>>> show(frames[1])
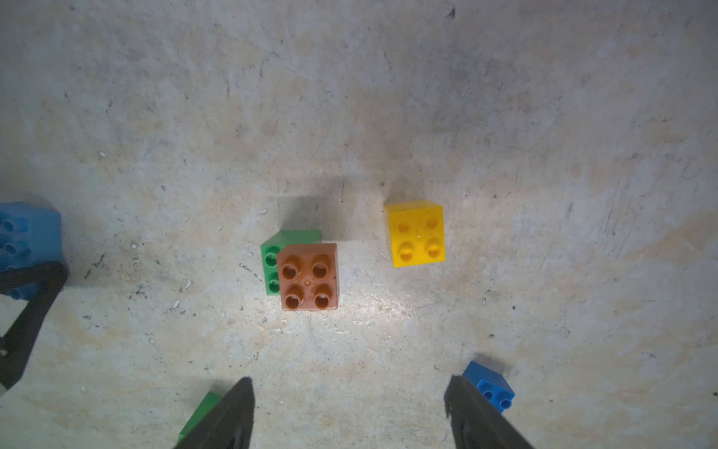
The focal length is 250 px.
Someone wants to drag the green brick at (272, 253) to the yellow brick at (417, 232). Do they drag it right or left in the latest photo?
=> right
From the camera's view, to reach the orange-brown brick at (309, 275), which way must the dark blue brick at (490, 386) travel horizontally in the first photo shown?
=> left
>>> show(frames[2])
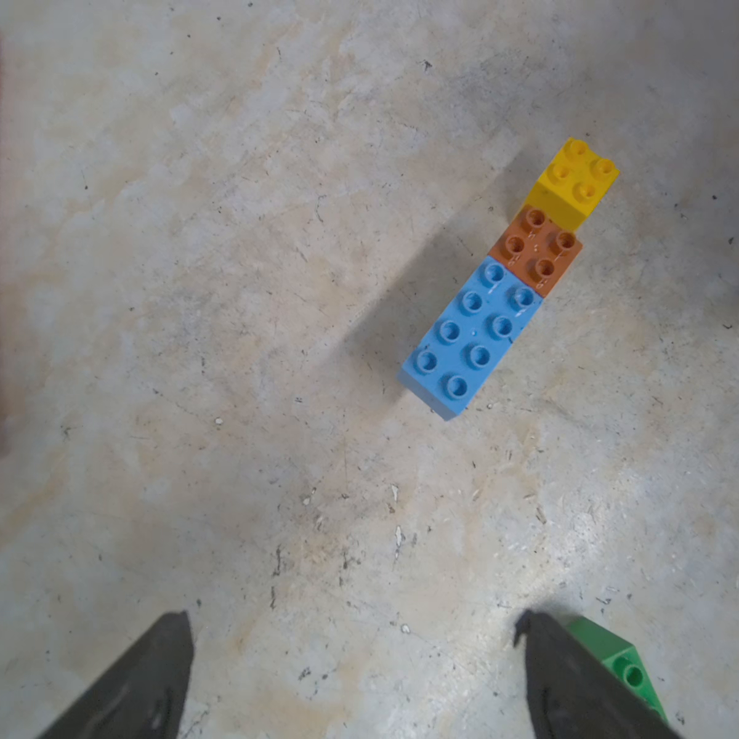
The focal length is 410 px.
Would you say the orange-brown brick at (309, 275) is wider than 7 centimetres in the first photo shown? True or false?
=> False
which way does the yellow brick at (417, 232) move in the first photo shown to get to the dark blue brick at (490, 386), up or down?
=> down
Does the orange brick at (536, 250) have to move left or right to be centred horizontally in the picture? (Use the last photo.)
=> left
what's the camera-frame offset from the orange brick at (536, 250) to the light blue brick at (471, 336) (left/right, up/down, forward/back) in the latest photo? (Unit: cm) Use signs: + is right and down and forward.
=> [-3.2, +3.7, -0.8]
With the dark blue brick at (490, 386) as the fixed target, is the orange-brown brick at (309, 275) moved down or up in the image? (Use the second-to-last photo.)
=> down
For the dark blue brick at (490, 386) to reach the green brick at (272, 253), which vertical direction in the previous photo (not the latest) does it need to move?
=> up
